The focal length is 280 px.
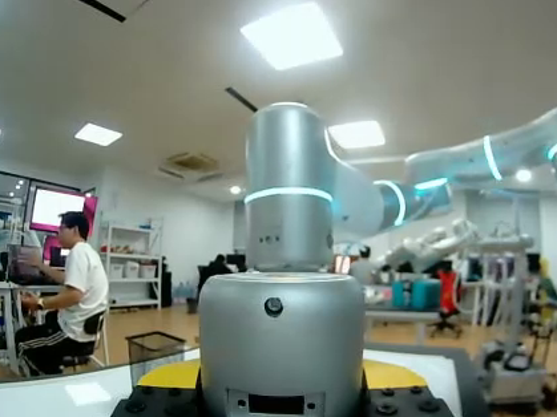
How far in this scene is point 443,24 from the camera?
144.7 cm

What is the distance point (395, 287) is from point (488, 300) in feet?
11.527

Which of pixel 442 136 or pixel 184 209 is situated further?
pixel 184 209

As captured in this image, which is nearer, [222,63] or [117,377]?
[117,377]

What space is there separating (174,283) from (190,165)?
237.5 centimetres

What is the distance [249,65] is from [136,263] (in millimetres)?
3827

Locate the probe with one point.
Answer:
(281, 365)

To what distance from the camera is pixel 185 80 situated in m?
2.416

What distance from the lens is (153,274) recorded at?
4720 millimetres

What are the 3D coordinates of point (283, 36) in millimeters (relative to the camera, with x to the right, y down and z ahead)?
(28, -1270, 1790)

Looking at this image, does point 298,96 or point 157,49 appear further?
point 298,96

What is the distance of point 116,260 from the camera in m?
4.270

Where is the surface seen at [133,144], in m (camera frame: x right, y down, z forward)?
(-2.151, -1.011, 3.747)

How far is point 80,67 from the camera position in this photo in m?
1.944

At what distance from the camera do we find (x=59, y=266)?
1.740m

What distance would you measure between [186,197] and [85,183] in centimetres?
225.7

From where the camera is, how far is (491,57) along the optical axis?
156.9 centimetres

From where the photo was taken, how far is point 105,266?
12.866ft
